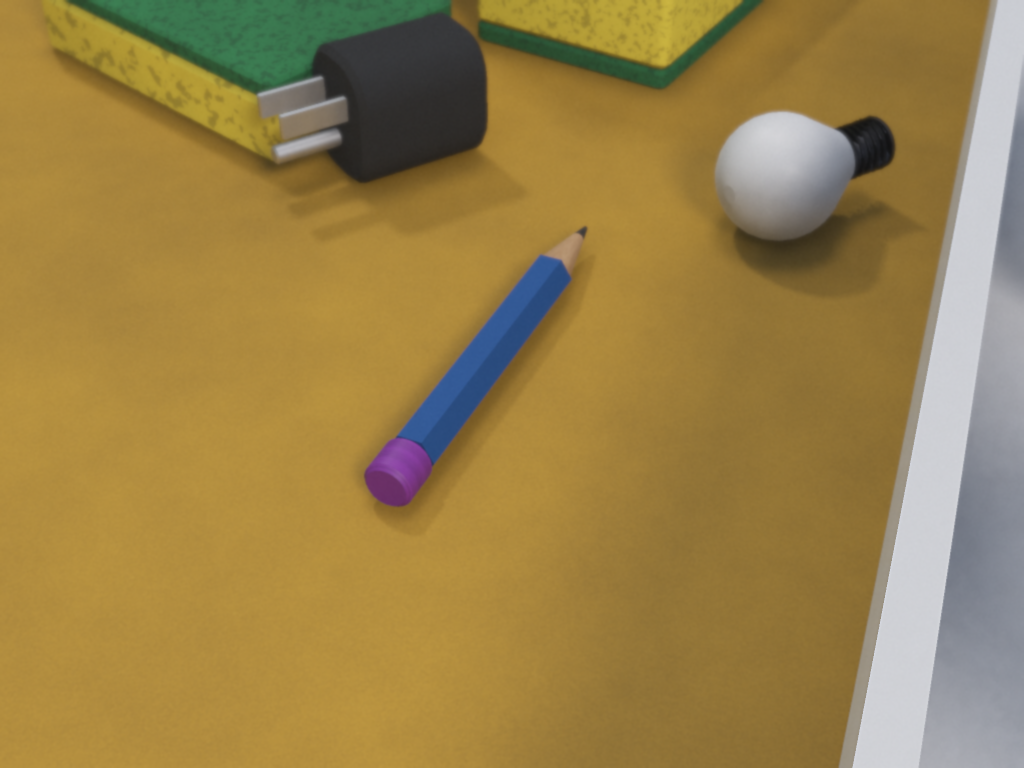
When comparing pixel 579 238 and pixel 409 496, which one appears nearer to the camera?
pixel 409 496

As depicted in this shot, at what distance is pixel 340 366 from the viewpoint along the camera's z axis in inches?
12.80

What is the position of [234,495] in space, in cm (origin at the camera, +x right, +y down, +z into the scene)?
(-5.5, 2.2, 29.3)

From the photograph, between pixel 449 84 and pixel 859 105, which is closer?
pixel 449 84

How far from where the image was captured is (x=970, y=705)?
0.249m

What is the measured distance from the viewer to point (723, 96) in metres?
0.422

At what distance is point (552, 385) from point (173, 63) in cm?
15.6

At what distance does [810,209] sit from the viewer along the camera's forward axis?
34.7 cm

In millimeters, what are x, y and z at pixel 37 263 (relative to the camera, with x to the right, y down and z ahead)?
(-115, -29, 356)

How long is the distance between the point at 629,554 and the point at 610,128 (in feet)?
0.538

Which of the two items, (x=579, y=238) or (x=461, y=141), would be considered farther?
(x=461, y=141)

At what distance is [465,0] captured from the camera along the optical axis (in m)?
0.472

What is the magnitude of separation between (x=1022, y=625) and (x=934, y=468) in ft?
0.292

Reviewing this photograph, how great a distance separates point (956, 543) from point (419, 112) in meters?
0.174

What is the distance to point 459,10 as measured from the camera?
466mm

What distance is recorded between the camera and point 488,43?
1.470ft

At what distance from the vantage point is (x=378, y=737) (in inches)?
9.73
